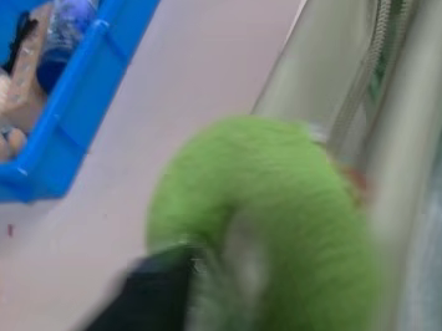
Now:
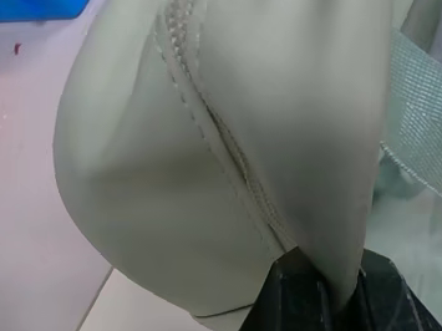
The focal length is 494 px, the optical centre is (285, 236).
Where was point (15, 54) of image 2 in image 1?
[9, 235]
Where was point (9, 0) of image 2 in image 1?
[1, 191]
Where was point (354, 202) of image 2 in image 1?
moved
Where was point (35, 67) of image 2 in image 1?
[29, 250]
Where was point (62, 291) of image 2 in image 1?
out of view
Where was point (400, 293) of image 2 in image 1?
on the gripper
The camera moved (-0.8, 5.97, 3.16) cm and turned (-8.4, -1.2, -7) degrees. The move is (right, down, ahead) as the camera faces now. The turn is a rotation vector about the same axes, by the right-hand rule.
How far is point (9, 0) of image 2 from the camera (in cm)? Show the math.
In image 1: (1, 191)
Lens distortion: too large to triangulate
Estimated depth ≈ 39.4 cm
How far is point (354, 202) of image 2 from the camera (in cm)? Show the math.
In image 1: it moved, so can't triangulate
Estimated depth ≈ 7.0 cm
